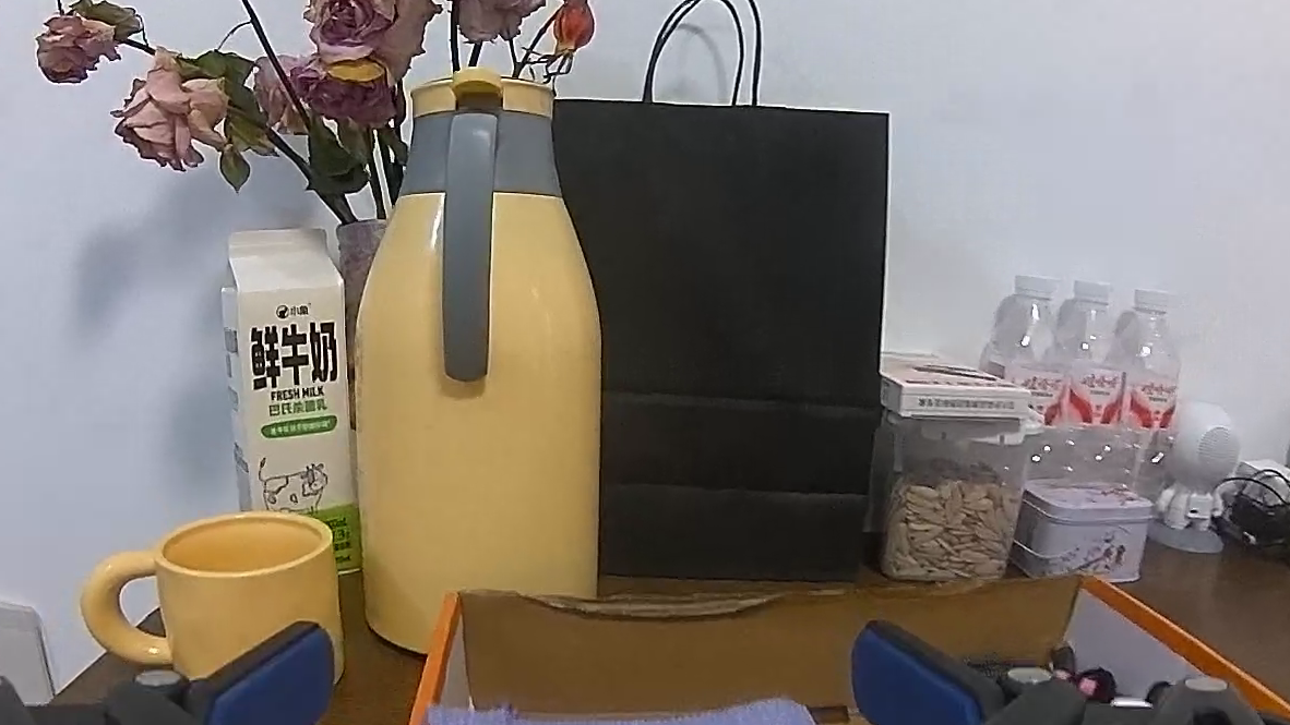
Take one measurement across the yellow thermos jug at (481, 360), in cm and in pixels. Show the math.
Actual size ≈ 13.0 cm
Opposite edges: (356, 360), (599, 360)
Size in the image = 599 − 356 = 243 px
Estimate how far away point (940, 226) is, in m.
0.617
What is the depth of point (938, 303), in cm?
63.1
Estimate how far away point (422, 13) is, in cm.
42.9
